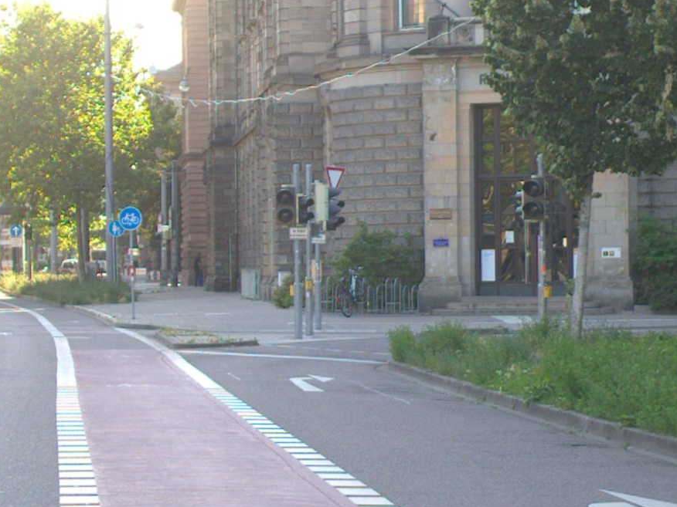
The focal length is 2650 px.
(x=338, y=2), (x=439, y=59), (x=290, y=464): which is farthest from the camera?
(x=338, y=2)

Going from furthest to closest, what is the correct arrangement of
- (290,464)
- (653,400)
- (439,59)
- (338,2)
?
1. (338,2)
2. (439,59)
3. (653,400)
4. (290,464)

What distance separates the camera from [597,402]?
26604mm

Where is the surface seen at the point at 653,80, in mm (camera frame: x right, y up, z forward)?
(4433, 2419, 37292)

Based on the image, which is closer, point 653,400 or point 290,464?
point 290,464

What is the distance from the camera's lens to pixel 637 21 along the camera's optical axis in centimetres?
3750

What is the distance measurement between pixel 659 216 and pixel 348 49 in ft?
49.7

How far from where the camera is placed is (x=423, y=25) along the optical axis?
7222cm

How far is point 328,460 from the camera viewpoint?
66.5 ft

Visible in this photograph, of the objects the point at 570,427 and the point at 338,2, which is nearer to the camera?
the point at 570,427

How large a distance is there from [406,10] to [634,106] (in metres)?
35.6

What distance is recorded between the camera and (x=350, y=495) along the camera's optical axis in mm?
17223

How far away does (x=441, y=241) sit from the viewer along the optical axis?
71.2 meters

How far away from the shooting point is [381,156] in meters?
72.7

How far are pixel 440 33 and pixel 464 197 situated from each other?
16.9 ft

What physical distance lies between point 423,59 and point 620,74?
111 ft

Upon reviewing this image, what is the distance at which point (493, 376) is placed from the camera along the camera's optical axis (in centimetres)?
3351

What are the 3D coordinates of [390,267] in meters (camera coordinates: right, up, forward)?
(1.39, -0.37, 70.19)

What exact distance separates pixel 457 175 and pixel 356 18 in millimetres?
9028

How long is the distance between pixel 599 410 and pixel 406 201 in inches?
1807

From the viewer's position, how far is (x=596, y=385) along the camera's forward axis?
27.0 m

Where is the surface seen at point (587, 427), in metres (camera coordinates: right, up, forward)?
(2.42, -1.68, 25.64)

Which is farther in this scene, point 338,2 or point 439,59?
point 338,2
